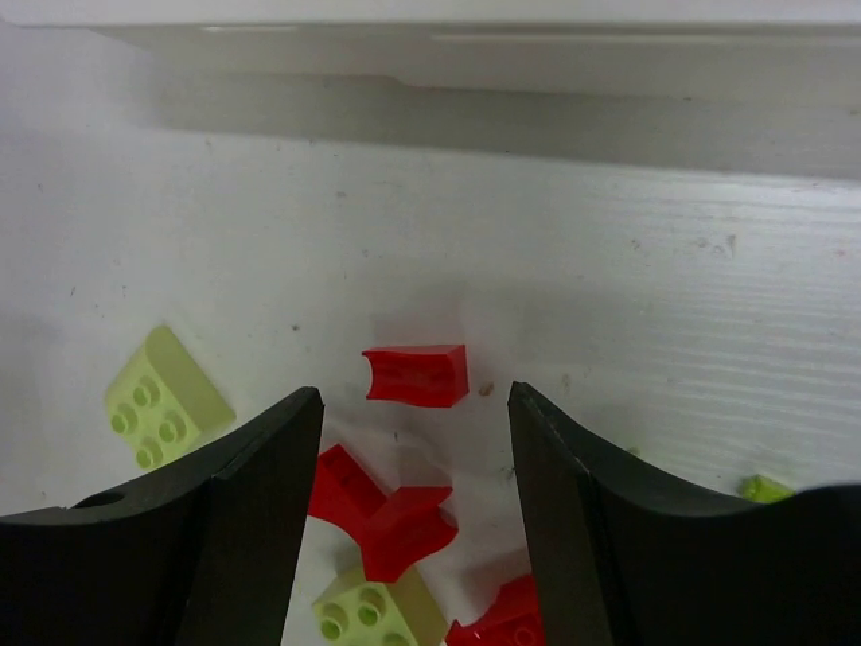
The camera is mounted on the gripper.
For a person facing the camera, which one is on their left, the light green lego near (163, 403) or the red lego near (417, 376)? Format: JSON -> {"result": "the red lego"}
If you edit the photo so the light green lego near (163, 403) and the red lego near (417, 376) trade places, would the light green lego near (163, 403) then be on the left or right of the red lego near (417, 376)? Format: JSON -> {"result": "right"}
